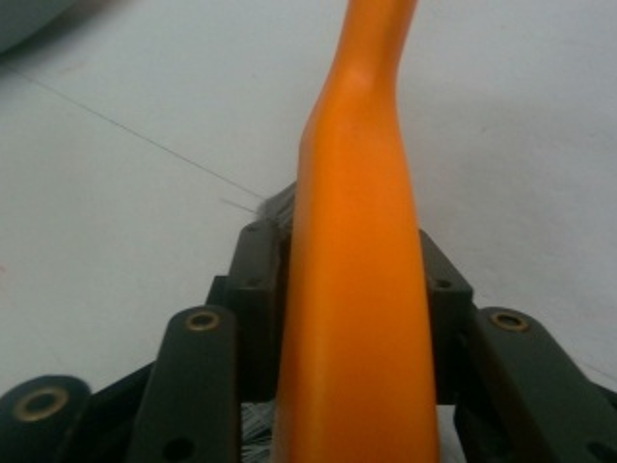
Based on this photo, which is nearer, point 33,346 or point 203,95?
point 33,346

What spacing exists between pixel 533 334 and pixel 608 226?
75 mm

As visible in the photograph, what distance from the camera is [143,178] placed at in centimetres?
18.6

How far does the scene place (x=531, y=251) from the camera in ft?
0.409

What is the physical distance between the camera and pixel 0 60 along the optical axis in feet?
0.937

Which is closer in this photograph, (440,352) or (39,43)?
(440,352)

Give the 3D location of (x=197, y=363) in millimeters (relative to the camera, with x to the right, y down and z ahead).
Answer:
(-16, 19, 60)

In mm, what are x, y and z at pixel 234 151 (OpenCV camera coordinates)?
(-32, -34, 179)

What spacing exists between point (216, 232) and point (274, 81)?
0.262 ft

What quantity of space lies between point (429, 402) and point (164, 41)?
0.799ft

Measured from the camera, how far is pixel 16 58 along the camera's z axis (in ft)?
0.923

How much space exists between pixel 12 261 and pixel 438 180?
185mm

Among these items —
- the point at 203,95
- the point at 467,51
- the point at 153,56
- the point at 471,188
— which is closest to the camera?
the point at 471,188

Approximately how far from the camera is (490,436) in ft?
0.210

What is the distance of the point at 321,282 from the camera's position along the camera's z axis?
0.073 meters

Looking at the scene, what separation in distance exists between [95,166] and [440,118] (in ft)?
0.521

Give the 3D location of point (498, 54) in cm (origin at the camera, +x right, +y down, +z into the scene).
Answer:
(7.4, -6.9, 16.5)

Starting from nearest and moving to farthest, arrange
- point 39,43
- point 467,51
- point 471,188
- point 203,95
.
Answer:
1. point 471,188
2. point 467,51
3. point 203,95
4. point 39,43

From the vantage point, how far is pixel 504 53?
0.541ft

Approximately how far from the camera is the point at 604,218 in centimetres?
12.4

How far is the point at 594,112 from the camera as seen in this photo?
14.1cm

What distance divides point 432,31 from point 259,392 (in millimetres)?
168

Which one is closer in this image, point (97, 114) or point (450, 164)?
point (450, 164)
